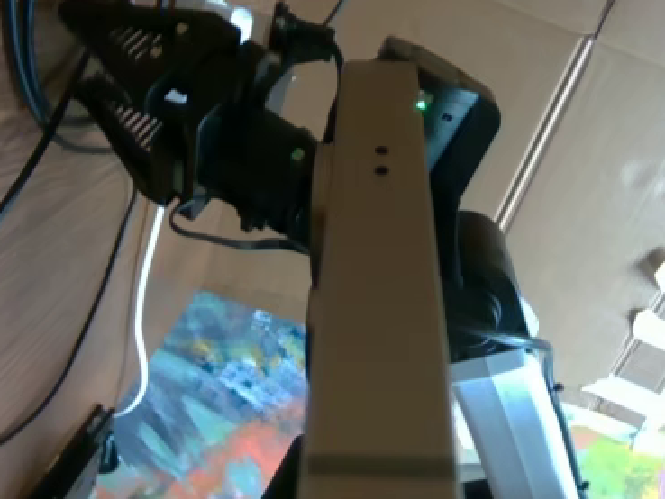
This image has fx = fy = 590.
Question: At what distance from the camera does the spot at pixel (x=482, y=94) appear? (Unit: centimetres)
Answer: 27.6

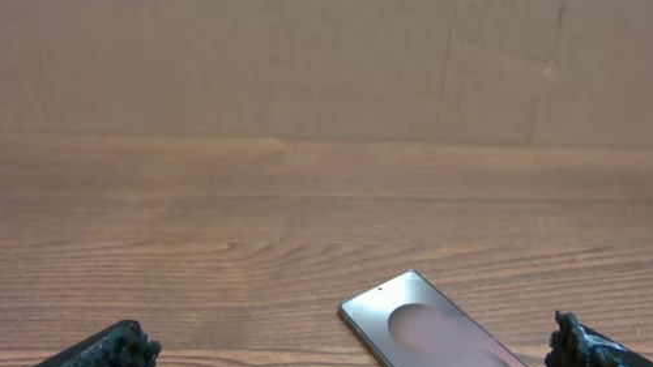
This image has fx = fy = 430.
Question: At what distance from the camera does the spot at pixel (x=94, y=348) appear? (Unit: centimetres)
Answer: 7.9

